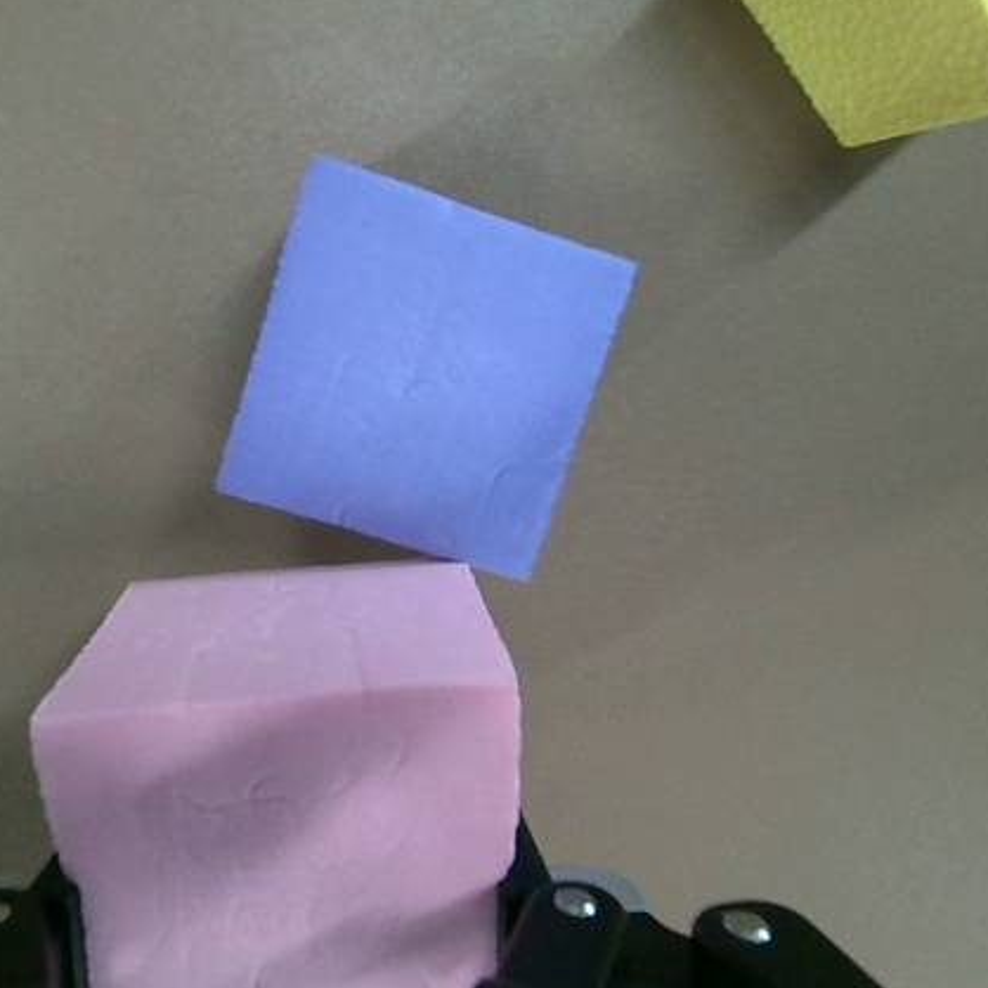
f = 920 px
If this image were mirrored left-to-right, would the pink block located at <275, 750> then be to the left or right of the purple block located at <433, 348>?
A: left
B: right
B
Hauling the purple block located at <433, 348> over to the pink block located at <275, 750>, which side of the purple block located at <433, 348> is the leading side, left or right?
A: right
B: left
B
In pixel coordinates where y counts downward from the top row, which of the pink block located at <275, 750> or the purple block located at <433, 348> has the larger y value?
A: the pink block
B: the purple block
A
